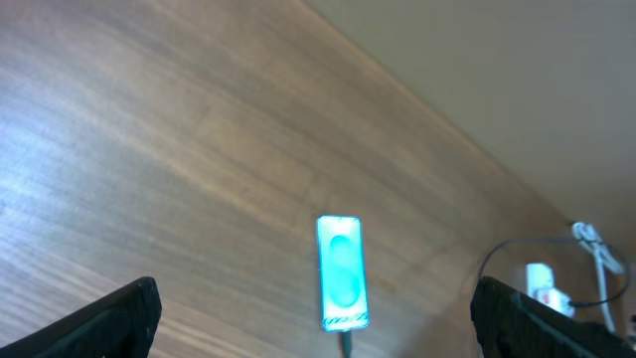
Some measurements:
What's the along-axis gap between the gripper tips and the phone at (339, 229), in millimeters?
About 293 mm along the axis.
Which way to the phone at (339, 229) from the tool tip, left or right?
It's right for the phone at (339, 229).
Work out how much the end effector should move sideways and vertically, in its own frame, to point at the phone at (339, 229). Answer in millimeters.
Move the gripper 28 mm right and 181 mm down.
